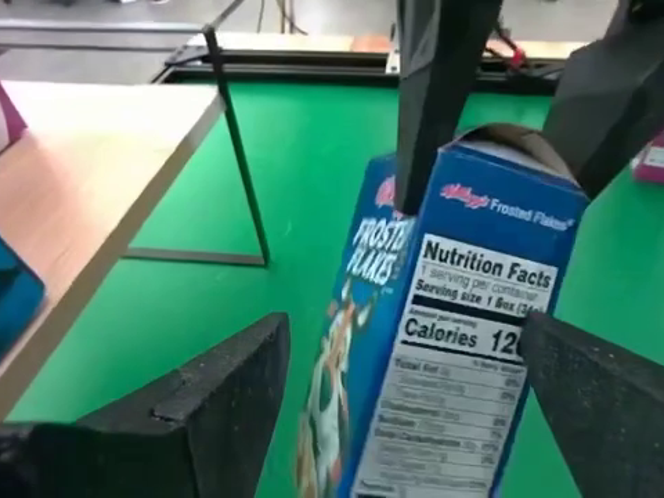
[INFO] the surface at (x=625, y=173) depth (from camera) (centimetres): 41
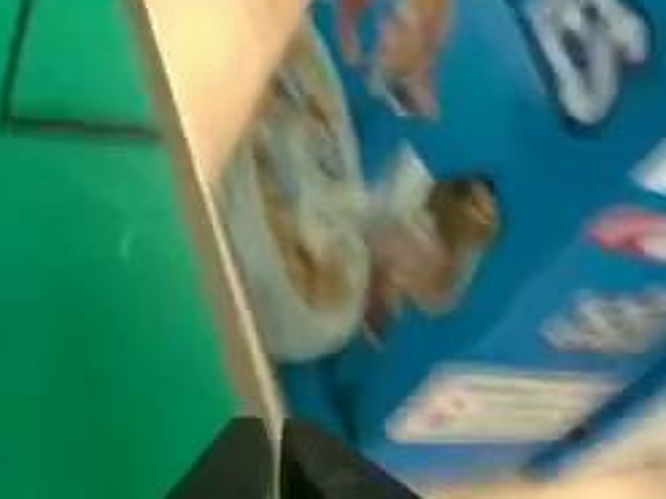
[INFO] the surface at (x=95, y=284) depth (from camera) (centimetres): 34
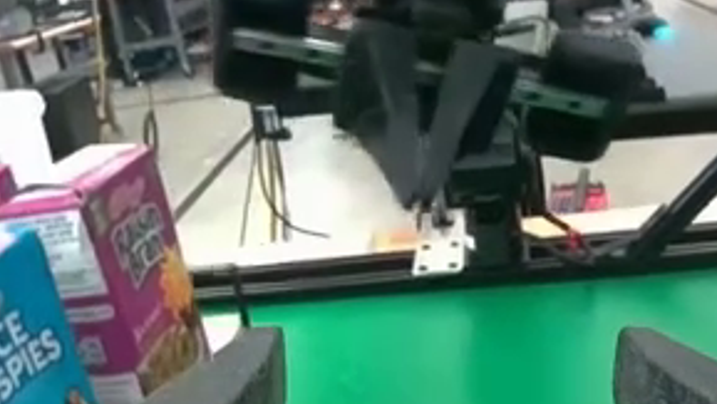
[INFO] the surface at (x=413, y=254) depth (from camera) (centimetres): 85
